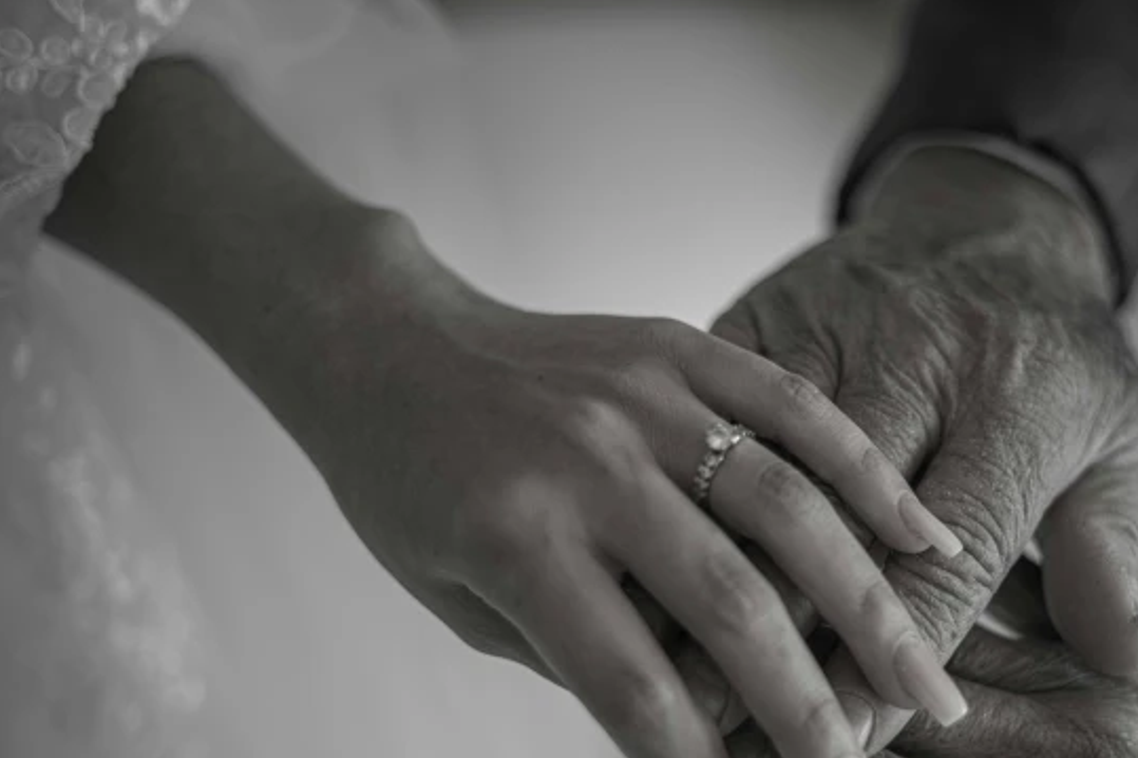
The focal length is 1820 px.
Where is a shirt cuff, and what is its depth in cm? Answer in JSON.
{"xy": [1001, 155], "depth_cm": 45.1}
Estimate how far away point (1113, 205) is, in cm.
45.5
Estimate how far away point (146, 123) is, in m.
0.395
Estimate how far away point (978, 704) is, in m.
0.368
